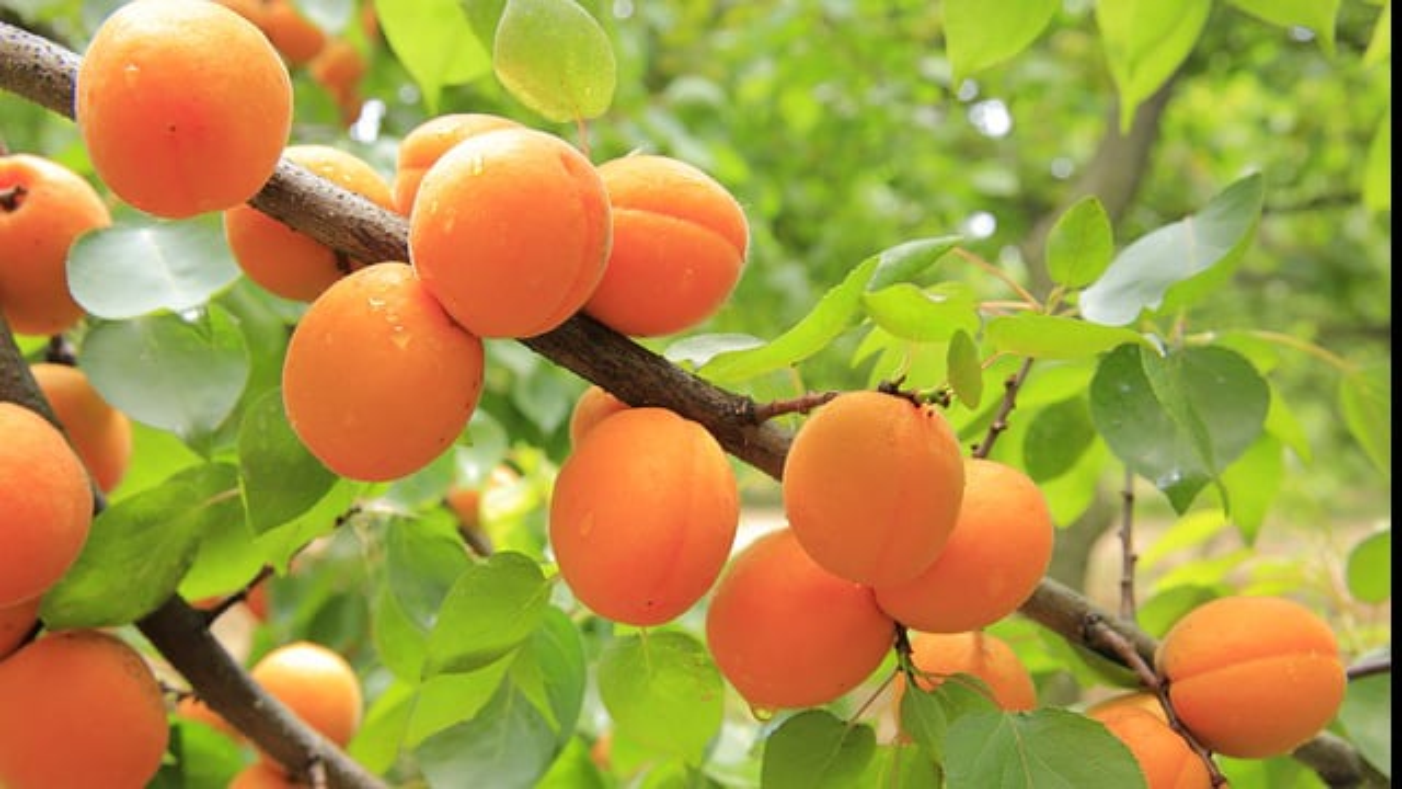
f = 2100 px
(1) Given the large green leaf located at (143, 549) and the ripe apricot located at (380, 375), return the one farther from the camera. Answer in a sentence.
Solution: The large green leaf is further.
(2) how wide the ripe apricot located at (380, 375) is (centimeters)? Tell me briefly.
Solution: Around 4.5 centimeters across.
